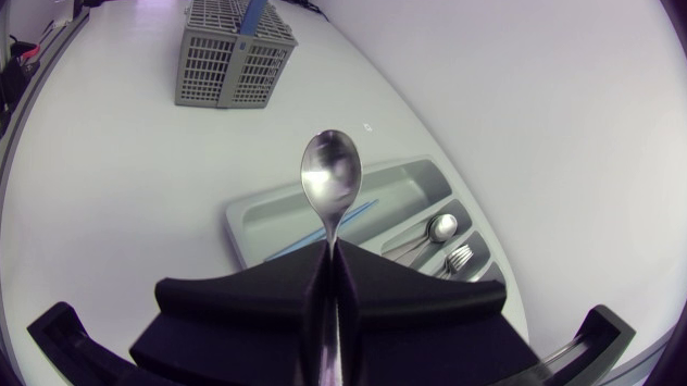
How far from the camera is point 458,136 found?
1.984 feet

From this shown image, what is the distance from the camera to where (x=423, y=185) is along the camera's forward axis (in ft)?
1.430

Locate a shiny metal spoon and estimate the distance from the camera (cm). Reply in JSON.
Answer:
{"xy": [330, 175], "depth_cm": 11.3}

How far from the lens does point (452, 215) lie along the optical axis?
0.398m

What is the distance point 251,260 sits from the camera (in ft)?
0.628

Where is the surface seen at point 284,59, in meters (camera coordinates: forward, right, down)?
(0.282, -0.076, -0.174)

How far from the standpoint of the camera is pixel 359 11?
2.474 ft

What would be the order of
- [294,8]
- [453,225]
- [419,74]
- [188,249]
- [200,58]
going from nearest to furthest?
[188,249]
[200,58]
[453,225]
[419,74]
[294,8]

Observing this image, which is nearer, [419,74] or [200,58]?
[200,58]

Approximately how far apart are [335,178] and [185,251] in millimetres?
171

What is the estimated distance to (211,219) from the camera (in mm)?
221

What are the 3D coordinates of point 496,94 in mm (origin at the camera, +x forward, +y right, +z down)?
(500, 388, -242)

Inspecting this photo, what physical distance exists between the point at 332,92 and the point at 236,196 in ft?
1.094

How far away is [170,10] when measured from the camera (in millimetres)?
376

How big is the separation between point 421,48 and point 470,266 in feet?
2.009

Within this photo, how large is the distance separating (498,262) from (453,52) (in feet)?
1.782

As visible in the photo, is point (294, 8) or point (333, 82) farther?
point (294, 8)

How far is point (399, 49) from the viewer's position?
2.225ft
